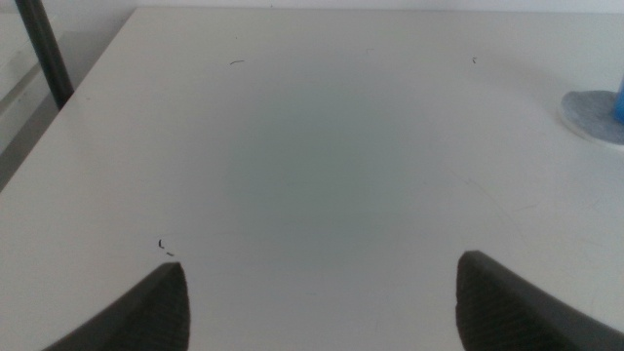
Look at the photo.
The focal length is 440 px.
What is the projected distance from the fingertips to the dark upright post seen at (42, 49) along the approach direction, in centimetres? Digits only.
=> 28.3
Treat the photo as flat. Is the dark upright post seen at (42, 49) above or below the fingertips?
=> above
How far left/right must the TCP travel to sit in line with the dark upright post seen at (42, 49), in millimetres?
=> left 228
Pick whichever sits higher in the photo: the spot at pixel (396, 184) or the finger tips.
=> the spot at pixel (396, 184)
